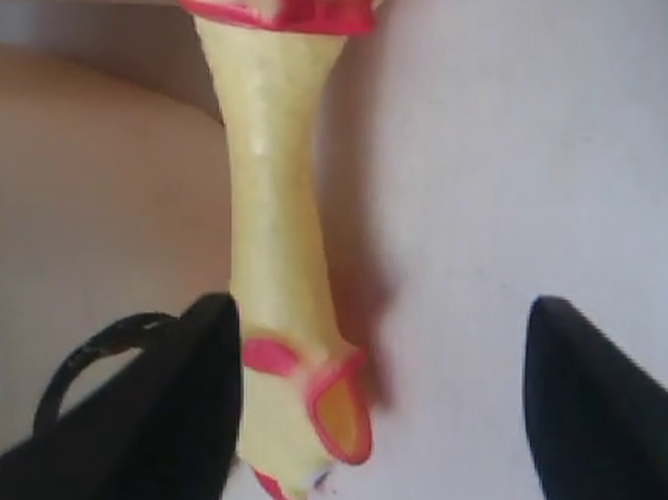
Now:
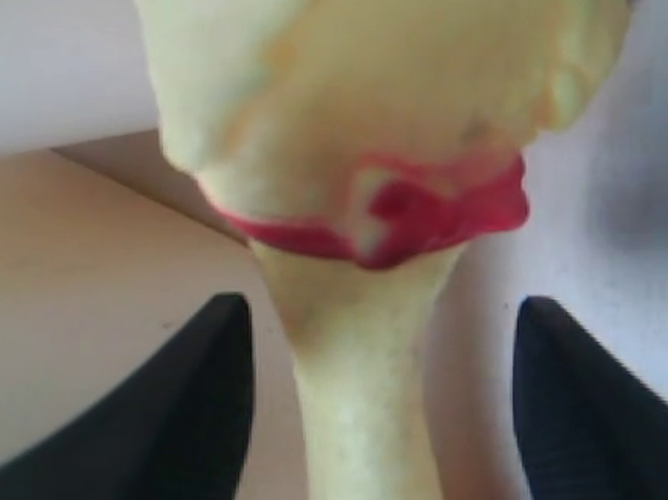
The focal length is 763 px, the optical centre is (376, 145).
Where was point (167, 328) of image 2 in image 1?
[141, 130]
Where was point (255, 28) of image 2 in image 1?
out of view
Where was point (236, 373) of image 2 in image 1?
on the gripper
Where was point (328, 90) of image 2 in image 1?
out of view
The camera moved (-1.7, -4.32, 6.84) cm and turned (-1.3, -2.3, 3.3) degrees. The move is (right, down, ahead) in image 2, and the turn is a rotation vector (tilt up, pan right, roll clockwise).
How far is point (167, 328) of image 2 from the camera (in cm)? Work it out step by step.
In image 1: (141, 130)
Lens distortion: small
Corrected for the turn = (141, 130) rotated by (1.3, 2.3, -3.3) degrees = (173, 125)
Disparity in y = 125 - 328 = -203 px
Pixels from centre = 125 - 145 = -20 px
Depth = (focal length × move down - pixels from centre × move ahead) / disparity = (763 × (-4.32) - (-20) × 6.84) / (-203) = (-3296.16 - (-136.8)) / (-203) = -3159.36 / (-203) = 15.6 cm
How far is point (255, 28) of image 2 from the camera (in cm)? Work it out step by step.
In image 1: out of view, so can't triangulate
Estimated depth ≈ 8.1 cm
